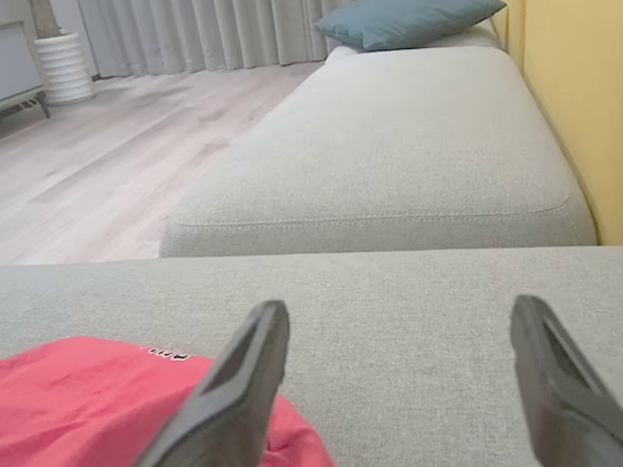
I'm trying to tell which is farther from the camera, the surface at (166, 252) or the surface at (84, 362).

Farther: the surface at (166, 252)

Let me know whether the surface at (45, 156) is farther from the camera than 1000 mm.

Yes.

Is the separation between the surface at (372, 458) and the camera under 170 mm?

No.

How far do you reckon the surface at (84, 362) is from the surface at (166, 252)? (in mm)

approx 428 mm

The surface at (263, 21) is how far from the camera? (in mm)

It's about 3822 mm away.

Which sits in front relative to the camera, the surface at (431, 87) or the surface at (368, 363)?

The surface at (368, 363) sits closer.

Can you estimate how far the surface at (263, 21) is from the surface at (45, 156)? (in mm)

My estimate is 1893 mm.

Next, the distance between the surface at (372, 458) and the surface at (368, 363). (in mm)

74 mm

